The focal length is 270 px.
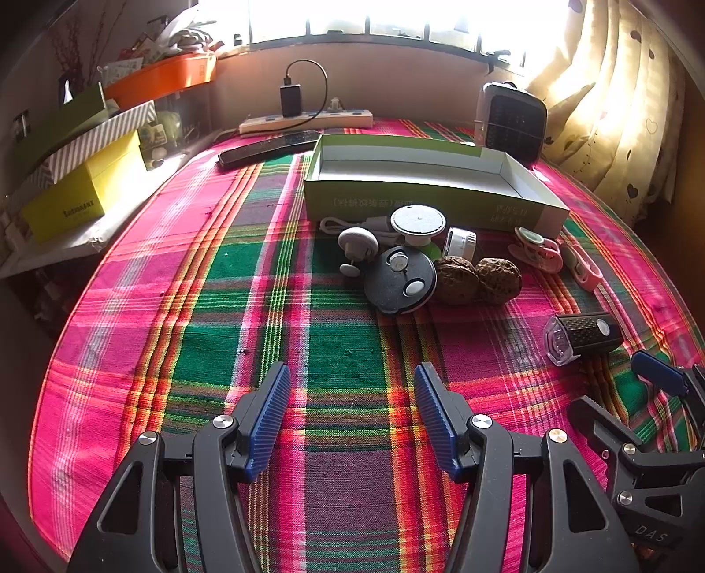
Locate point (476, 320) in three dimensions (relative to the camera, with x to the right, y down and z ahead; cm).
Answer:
(7.3, 1.2, 14.8)

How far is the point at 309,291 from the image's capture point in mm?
162

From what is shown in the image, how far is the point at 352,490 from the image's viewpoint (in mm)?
91

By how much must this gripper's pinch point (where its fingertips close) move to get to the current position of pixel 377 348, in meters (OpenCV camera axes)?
(0.013, -0.010, 0.006)

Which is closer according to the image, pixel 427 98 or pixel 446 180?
pixel 446 180

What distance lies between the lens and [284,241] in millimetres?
194

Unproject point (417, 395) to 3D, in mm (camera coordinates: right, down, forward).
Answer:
(28, 41, 110)

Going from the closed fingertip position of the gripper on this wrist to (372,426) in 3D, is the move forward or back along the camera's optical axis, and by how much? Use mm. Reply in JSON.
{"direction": "back", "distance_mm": 21}

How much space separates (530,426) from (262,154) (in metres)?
0.39

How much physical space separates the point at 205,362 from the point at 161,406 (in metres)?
0.04

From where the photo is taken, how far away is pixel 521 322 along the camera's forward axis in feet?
0.48

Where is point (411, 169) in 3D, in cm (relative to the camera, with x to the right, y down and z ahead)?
(6.9, -15.1, 28.4)

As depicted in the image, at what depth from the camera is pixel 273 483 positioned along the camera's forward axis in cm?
9.1

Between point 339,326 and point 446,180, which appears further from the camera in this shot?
point 446,180

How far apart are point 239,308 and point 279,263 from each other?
43 millimetres

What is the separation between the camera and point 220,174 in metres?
0.29

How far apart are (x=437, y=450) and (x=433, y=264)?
0.311ft

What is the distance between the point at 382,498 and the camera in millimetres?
88

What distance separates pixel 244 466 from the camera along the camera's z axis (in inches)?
2.44

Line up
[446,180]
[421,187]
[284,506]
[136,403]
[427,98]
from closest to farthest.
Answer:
[284,506] → [136,403] → [421,187] → [446,180] → [427,98]

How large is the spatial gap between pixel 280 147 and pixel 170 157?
0.935 feet

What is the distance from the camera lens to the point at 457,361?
0.13 metres

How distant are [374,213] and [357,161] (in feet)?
0.46

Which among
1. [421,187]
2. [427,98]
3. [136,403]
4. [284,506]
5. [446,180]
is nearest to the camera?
[284,506]

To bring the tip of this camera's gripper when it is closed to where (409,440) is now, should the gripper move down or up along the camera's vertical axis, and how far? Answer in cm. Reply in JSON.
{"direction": "down", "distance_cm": 2.7}

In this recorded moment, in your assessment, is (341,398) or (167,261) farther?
(167,261)

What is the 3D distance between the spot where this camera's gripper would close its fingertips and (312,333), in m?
0.03
